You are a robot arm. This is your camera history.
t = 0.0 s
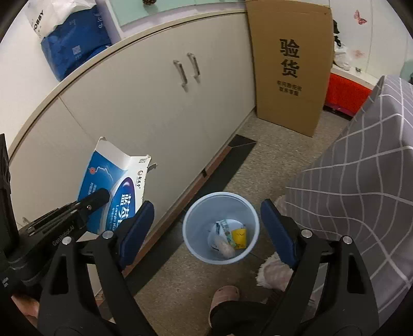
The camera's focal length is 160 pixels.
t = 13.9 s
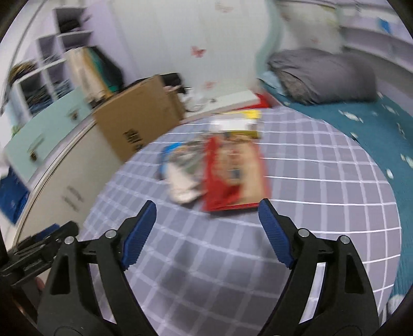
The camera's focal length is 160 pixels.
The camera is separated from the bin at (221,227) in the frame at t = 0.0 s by 670 millimeters.
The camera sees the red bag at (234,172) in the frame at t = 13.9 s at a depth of 186 millimeters.
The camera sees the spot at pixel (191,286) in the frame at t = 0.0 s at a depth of 559 millimeters.
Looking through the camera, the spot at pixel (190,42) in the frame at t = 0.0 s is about 447 millimeters away.
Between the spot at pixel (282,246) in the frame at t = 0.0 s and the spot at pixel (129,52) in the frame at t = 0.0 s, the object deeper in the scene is the spot at pixel (129,52) in the frame at t = 0.0 s.
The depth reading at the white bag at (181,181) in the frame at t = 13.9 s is 220 millimeters.
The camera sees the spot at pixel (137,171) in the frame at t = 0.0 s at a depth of 185 millimeters.
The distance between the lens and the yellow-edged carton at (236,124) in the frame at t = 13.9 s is 285 millimeters.
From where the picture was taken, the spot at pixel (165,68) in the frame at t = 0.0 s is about 430 millimeters away.
